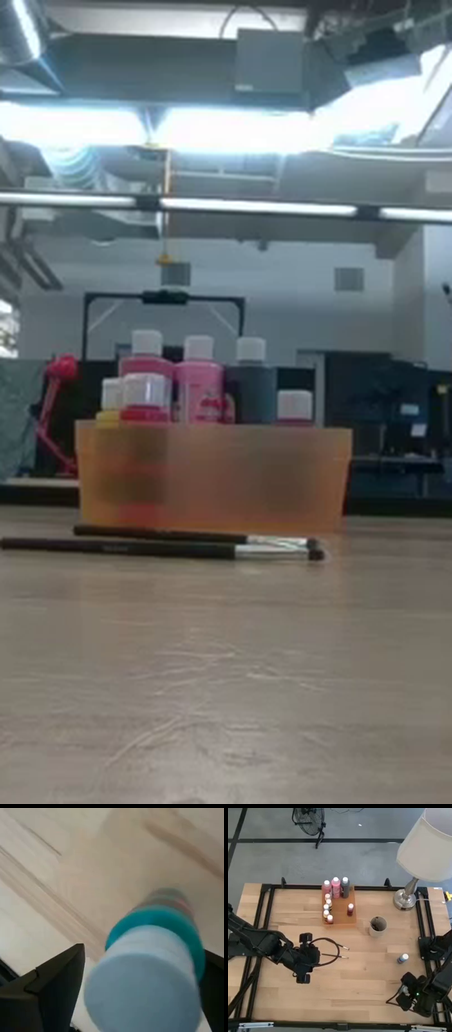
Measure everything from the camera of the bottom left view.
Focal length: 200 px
The Euclidean distance from the gripper fingertips to the white cap seen at (138,985) is 5.4 cm.
